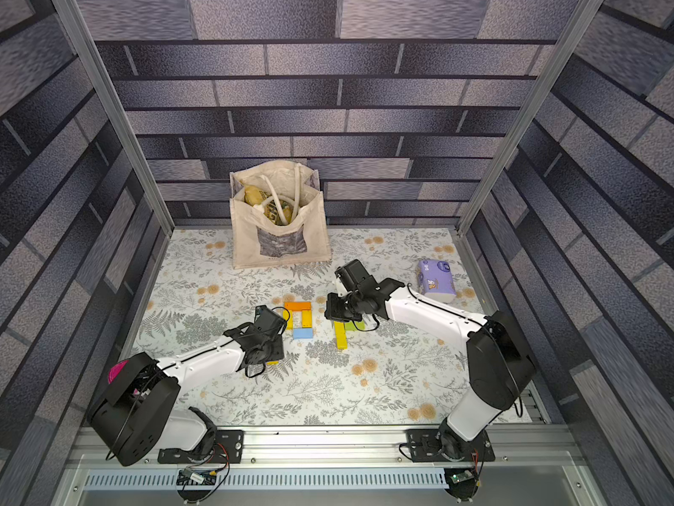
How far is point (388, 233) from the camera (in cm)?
122.2
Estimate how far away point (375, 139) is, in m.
0.999
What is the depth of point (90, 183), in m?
0.810
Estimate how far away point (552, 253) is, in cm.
82.6
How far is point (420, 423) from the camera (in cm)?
79.2
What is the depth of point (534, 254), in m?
0.890
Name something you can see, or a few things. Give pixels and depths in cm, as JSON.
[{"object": "beige canvas tote bag", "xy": [278, 211], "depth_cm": 97.5}]
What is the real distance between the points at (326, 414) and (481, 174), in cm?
95.0
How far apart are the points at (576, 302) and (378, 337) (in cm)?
49.6
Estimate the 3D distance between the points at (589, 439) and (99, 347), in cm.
125.8
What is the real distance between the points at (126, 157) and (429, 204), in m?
1.090
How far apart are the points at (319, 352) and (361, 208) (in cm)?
59.4
